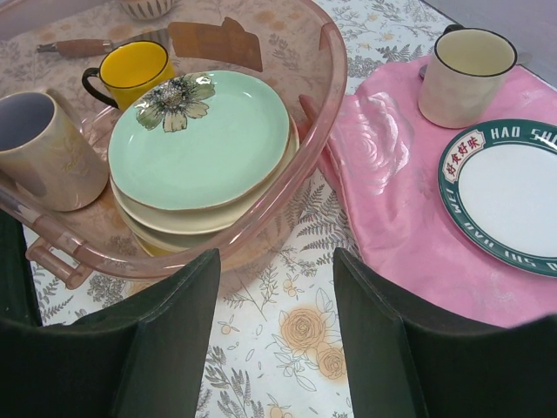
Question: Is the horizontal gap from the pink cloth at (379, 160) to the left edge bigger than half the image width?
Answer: Yes

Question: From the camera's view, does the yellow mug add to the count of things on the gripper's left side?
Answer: Yes

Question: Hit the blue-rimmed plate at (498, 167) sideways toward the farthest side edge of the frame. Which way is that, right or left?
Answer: Left

